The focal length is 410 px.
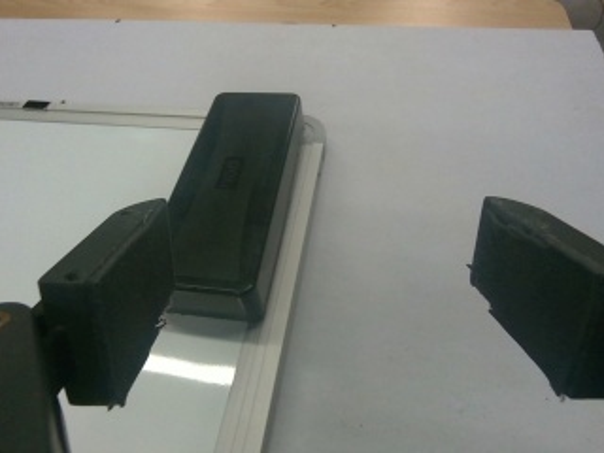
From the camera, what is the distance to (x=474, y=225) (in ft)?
0.701

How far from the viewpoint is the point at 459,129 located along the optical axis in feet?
0.851

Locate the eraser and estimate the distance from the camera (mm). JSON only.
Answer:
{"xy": [234, 193], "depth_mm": 185}

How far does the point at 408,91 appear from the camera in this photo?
0.938 feet

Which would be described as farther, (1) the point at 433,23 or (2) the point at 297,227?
(1) the point at 433,23

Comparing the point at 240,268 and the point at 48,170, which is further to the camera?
the point at 48,170

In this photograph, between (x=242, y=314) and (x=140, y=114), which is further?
(x=140, y=114)

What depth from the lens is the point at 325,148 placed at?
10.08 inches

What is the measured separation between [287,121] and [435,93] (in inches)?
4.97

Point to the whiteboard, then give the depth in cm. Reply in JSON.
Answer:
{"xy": [8, 189], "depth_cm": 24.0}

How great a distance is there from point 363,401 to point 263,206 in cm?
9.0

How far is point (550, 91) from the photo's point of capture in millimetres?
278

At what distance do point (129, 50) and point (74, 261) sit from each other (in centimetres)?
33.4

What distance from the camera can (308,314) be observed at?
0.618 ft

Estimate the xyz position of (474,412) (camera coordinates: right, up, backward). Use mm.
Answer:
(67, -72, -159)

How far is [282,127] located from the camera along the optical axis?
0.211 meters

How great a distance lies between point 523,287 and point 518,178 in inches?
6.71

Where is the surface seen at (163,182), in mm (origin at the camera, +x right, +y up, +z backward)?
(-81, 26, -238)

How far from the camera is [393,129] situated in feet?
0.863
